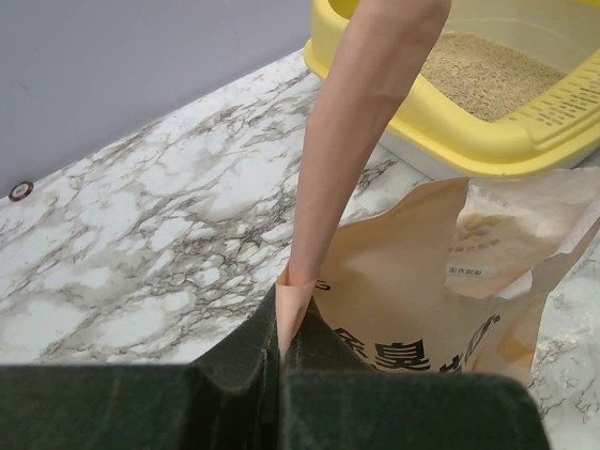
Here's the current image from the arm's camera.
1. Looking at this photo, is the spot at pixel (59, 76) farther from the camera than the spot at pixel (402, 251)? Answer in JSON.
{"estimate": true}
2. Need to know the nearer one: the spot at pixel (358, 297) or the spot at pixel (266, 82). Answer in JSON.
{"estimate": "spot at pixel (358, 297)"}
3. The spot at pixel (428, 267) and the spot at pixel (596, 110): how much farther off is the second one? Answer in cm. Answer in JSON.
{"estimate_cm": 21.6}
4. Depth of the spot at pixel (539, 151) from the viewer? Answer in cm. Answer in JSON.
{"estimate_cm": 35.0}
